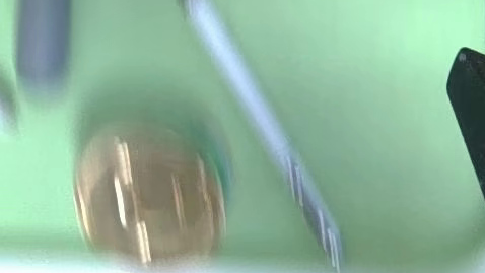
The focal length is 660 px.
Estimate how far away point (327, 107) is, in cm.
28.0
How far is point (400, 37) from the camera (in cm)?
26.3
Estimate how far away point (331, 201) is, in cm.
29.0
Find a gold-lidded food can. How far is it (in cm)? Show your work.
Pixel: (148, 185)
Endpoints: (75, 195), (222, 195)
Size in the image = 222 - 75 = 147 px
True size: about 6.5 cm
Depth = focal length * true size / size in the image = 660 * 6.5 / 147 = 29.2 cm
